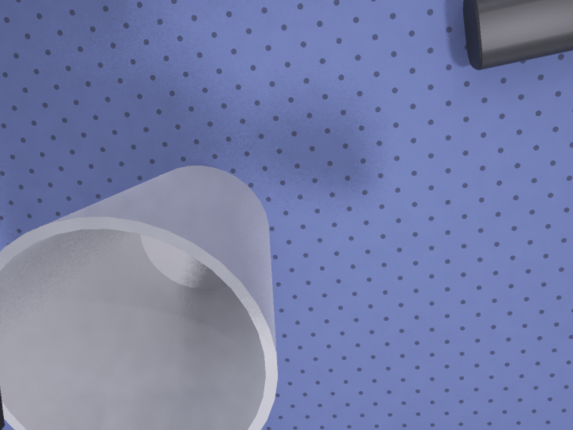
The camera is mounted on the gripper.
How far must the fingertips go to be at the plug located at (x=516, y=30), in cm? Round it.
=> 14 cm
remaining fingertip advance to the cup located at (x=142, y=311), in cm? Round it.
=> 11 cm
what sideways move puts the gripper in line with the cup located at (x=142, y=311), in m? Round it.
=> Left 0.06 m
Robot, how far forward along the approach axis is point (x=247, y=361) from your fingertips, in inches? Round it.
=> 3 in
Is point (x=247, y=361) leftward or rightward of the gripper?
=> Left
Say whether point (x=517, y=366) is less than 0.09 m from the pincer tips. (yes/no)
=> No
